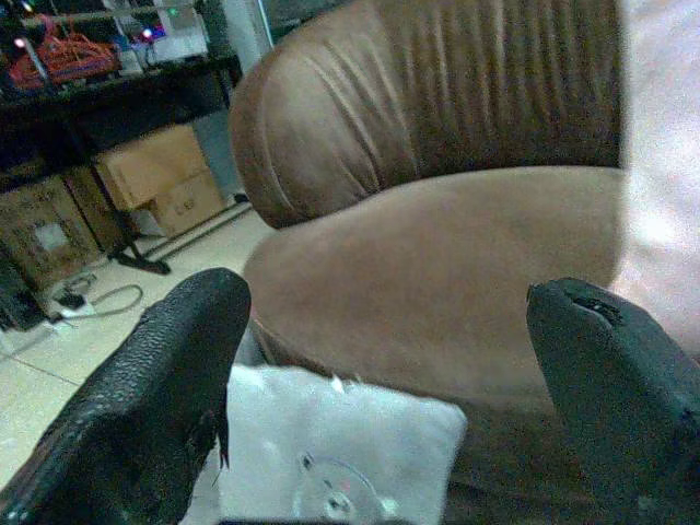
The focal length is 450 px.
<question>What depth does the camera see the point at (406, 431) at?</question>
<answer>The point at (406, 431) lies at roughly 37.8 centimeters from the camera.</answer>
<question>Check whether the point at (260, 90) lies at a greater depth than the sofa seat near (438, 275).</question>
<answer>yep</answer>
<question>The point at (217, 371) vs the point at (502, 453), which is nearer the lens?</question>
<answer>Comparing the point at (217, 371) and the point at (502, 453), the smaller distance from the camera belongs to the point at (217, 371).</answer>
